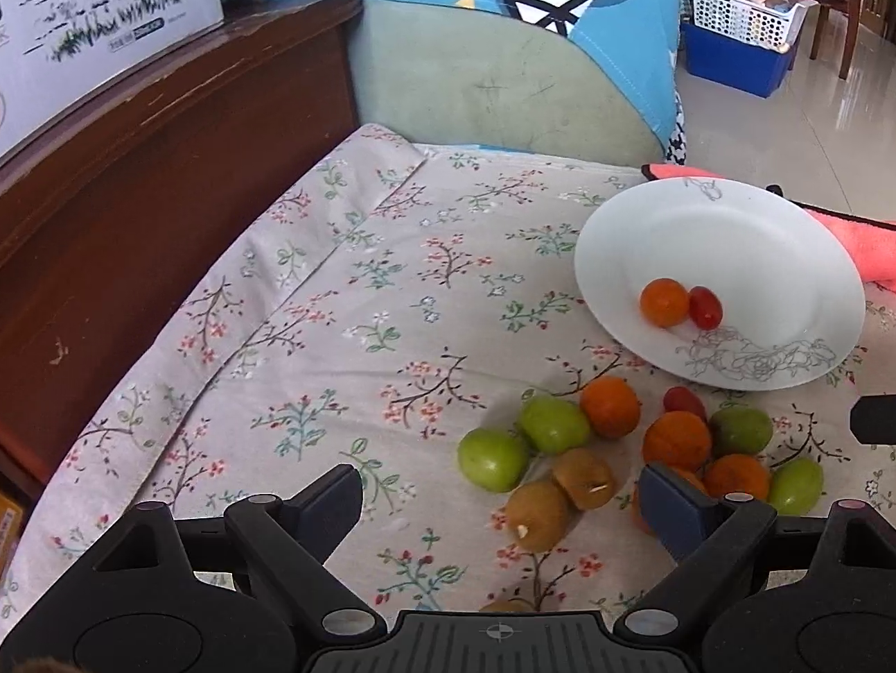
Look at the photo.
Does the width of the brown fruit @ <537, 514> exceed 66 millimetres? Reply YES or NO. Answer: NO.
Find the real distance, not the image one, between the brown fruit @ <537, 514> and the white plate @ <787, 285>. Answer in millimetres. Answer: ~247 millimetres
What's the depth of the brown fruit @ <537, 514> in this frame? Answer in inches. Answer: Depth: 8.3 inches.
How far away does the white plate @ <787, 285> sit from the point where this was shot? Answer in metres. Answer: About 0.325 metres.
